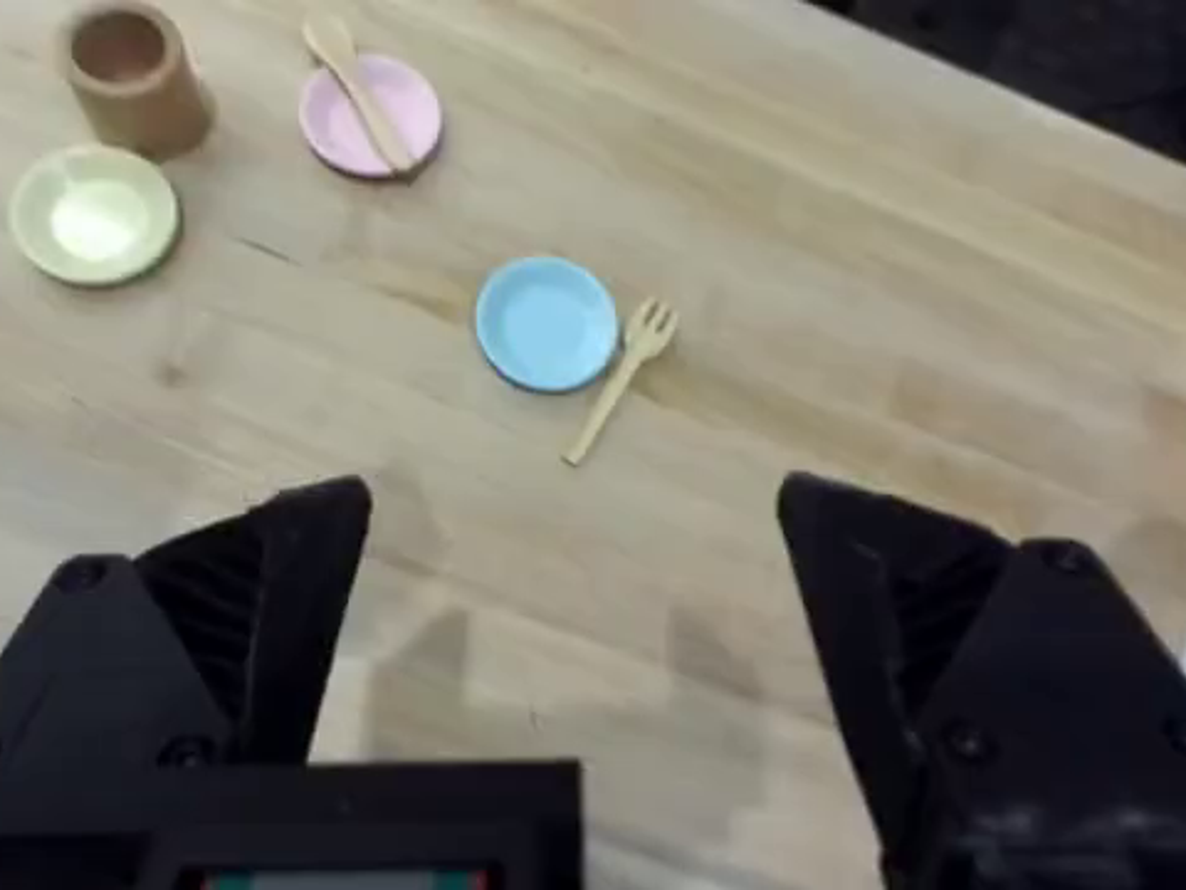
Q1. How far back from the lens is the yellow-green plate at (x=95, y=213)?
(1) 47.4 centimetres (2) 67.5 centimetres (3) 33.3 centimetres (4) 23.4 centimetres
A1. (1)

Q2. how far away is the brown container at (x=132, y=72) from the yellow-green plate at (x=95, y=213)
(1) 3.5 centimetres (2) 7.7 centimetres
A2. (2)

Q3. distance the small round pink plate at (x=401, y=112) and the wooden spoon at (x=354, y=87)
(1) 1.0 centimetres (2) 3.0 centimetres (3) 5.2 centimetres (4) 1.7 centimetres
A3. (2)

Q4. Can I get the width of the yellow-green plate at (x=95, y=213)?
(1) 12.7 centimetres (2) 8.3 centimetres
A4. (2)

